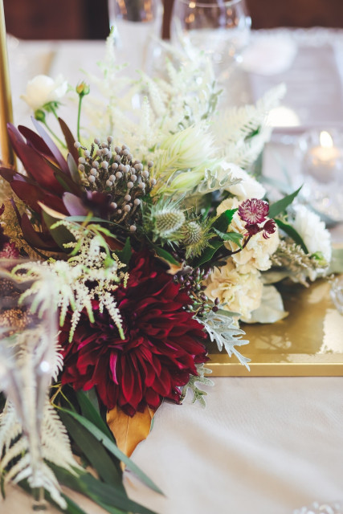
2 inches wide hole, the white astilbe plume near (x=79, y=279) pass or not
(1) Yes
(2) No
(2)
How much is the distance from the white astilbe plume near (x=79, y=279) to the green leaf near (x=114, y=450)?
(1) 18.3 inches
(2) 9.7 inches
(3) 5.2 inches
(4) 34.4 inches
(3)
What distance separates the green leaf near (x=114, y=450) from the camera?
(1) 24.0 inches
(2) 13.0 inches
(1)
